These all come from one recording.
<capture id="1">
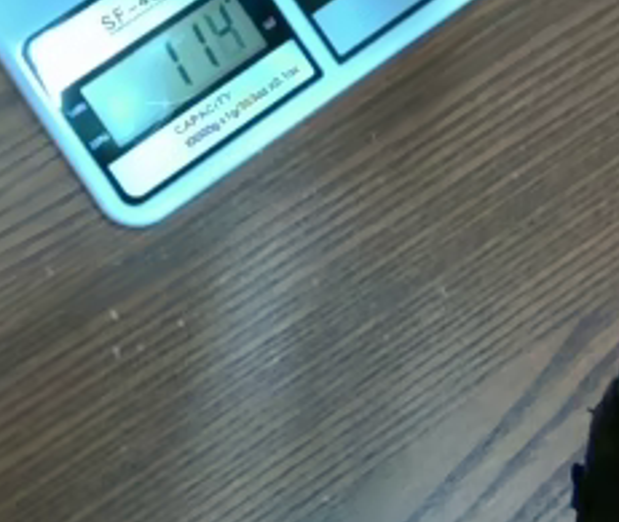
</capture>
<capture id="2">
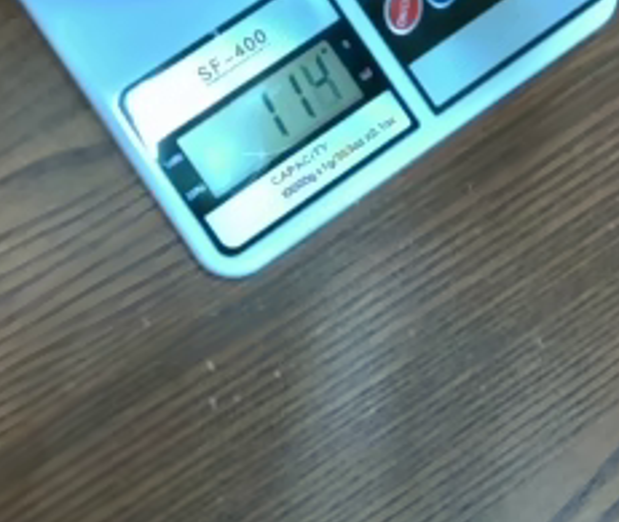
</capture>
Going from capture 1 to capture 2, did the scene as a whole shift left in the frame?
No.

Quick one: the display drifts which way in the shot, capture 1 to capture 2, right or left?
Right.

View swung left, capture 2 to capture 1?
No.

